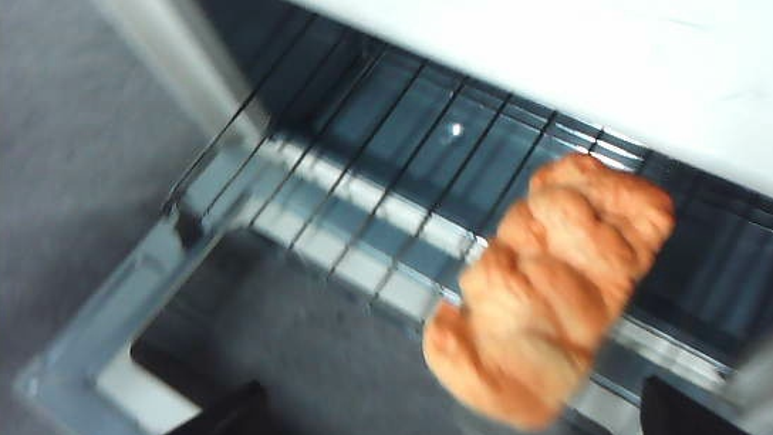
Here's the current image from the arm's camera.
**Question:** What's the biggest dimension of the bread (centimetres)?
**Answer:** 9.9

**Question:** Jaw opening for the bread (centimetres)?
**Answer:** 5.0

